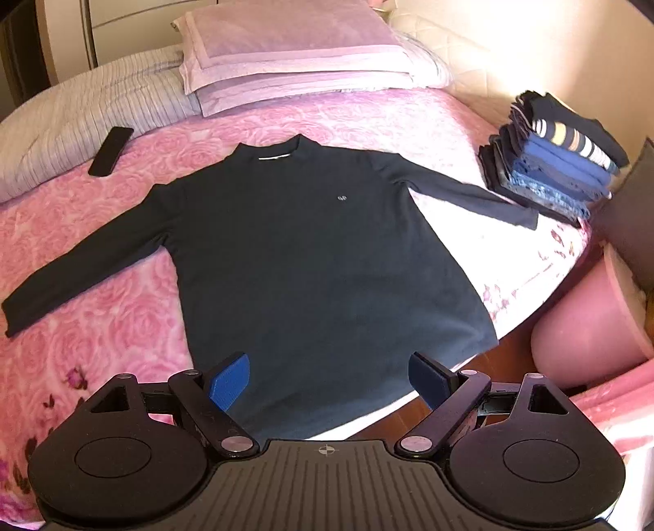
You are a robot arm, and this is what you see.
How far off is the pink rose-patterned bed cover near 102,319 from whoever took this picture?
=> Close to 0.387 metres.
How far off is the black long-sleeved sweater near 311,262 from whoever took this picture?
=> Close to 0.491 metres.
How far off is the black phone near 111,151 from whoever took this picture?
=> Close to 0.564 metres.
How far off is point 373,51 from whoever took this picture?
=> Close to 0.711 metres.
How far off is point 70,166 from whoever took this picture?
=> Close to 0.547 metres.
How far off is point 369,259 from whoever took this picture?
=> Close to 0.508 metres.
